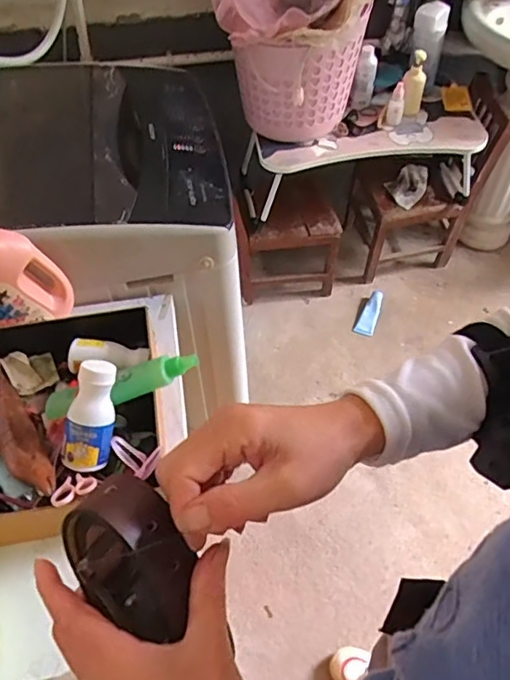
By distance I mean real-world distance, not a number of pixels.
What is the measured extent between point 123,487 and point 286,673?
1114mm

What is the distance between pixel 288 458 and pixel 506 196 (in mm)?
1767

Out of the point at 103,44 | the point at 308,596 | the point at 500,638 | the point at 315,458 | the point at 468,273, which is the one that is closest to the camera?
the point at 500,638

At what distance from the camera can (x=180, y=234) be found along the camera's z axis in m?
0.81

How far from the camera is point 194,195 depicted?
86.2 cm

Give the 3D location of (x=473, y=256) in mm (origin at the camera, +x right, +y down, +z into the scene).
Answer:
(754, -290, 1933)

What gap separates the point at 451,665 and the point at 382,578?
1126 mm

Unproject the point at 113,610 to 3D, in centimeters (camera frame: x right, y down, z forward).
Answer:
(-8.1, 15.5, 31.9)

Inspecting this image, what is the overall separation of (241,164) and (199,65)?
1.007 ft

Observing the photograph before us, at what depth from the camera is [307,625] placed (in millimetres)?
1268

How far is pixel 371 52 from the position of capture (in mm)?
1439

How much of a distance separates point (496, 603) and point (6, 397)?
24.81 inches

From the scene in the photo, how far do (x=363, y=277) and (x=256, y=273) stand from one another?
0.37 metres

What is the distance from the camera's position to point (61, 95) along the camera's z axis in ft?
3.22

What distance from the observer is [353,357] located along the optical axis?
169.8 centimetres

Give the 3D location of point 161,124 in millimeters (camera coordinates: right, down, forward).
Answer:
(-167, -386, 974)

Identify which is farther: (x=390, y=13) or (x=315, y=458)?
(x=390, y=13)

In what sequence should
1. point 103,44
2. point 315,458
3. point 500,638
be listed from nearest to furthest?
point 500,638 → point 315,458 → point 103,44

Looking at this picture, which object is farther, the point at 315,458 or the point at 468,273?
the point at 468,273

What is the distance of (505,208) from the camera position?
1.82 metres

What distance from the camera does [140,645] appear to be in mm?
292

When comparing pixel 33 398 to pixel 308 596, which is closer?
pixel 33 398

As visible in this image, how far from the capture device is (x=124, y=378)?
66.4cm
